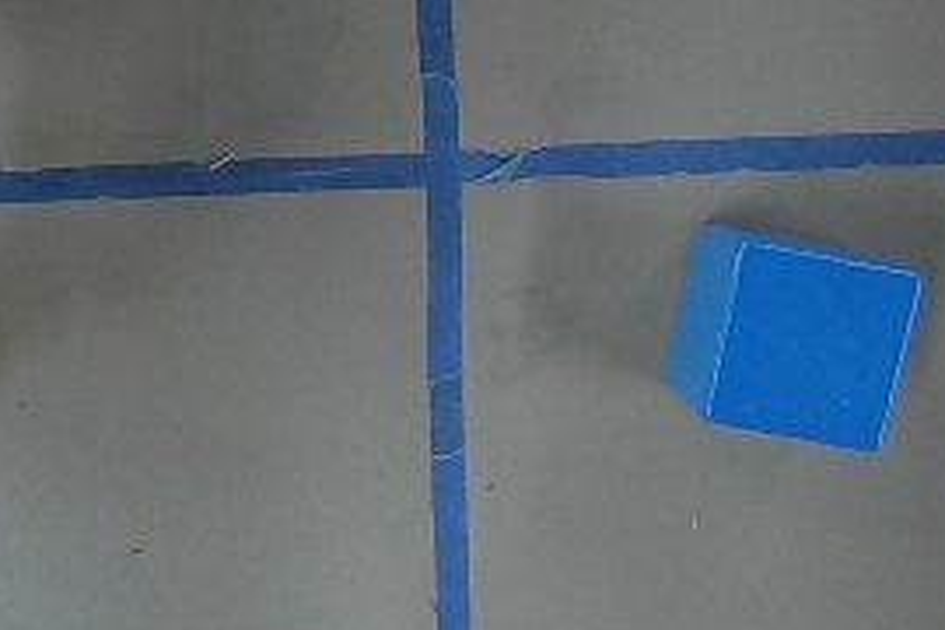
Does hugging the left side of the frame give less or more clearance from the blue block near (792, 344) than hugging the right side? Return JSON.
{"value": "more"}
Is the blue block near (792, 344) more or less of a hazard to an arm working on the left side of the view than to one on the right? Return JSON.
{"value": "less"}
